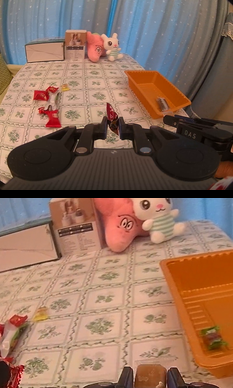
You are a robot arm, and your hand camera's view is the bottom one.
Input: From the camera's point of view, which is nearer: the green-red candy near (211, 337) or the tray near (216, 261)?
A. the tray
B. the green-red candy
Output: B.
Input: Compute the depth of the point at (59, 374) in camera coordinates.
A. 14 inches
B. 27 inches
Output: A.
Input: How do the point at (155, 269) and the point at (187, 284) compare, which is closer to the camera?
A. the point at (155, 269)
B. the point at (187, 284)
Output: B.
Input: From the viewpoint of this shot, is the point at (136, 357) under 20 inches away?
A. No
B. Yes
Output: B.
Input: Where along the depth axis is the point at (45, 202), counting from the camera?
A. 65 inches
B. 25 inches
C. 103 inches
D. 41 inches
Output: D.
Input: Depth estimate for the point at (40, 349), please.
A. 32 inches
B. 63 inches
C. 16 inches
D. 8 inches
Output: C.
